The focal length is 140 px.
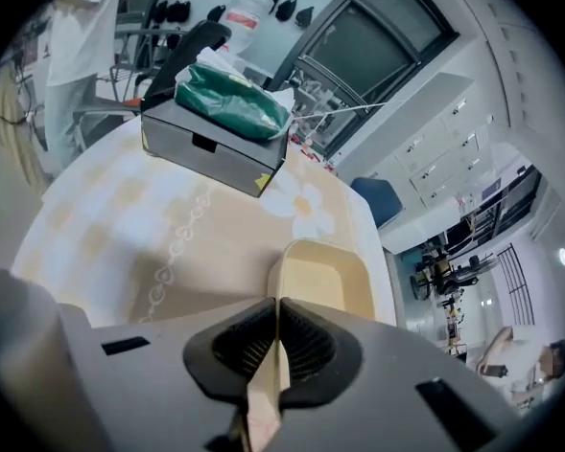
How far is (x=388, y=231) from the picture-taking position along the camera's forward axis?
1.634 meters

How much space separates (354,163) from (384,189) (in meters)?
0.454

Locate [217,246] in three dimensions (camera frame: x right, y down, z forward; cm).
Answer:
(-8.5, 2.7, 17.9)

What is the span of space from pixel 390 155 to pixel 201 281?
1351mm

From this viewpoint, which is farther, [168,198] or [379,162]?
[379,162]

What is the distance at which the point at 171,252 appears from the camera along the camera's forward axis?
14.4 cm

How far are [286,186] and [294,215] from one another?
0.076 meters

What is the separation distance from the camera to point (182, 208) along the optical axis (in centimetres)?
17.2

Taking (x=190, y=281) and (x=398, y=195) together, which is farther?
(x=398, y=195)

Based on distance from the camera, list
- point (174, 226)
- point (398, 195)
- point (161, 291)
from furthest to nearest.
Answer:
point (398, 195) → point (174, 226) → point (161, 291)

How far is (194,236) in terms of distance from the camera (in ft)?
0.550

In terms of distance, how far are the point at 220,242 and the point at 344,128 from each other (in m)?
2.080

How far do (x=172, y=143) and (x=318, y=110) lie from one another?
1829 mm

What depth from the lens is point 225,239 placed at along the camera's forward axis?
0.623 ft

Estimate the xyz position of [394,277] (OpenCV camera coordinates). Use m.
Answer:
(1.680, 0.760, 1.812)

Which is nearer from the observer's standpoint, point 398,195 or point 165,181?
point 165,181

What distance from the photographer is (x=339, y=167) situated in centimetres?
149.0

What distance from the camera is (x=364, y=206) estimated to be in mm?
540

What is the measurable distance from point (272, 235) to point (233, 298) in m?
0.115

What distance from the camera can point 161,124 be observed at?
134 mm

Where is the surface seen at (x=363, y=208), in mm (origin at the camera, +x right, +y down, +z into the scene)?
(314, -69, 527)

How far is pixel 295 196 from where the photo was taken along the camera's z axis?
32.3cm

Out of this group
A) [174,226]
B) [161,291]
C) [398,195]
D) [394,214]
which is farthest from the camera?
[398,195]
